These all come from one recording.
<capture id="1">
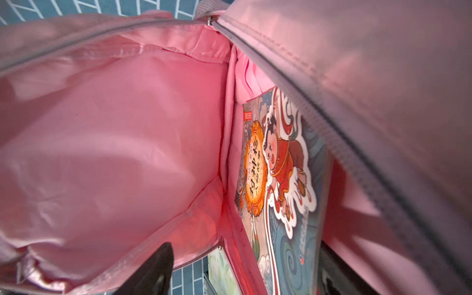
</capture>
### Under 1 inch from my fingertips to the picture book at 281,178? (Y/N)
N.

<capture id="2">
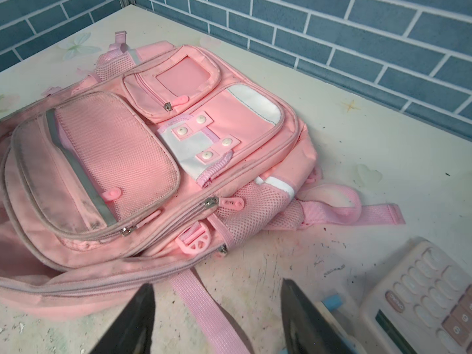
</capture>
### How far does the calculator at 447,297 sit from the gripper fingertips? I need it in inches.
11.1

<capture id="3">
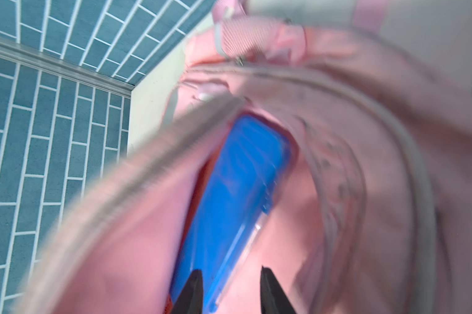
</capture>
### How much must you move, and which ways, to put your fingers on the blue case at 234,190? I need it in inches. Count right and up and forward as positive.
+0.2, +0.1, +2.4

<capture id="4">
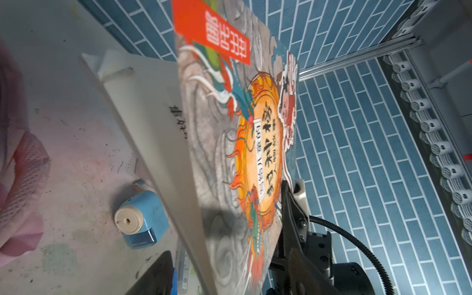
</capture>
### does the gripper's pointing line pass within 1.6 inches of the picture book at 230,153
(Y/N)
N.

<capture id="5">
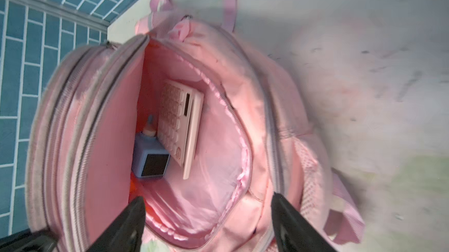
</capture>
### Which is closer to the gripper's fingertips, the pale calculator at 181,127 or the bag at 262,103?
bag

